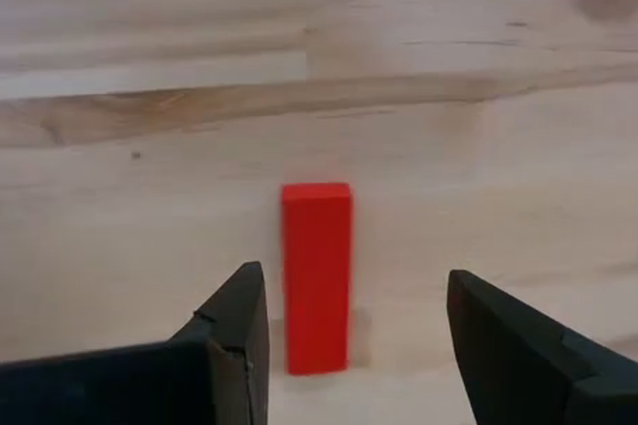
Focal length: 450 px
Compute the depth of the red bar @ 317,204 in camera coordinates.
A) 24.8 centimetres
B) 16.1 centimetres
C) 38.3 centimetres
B
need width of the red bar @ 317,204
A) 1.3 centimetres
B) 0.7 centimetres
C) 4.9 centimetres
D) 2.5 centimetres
D
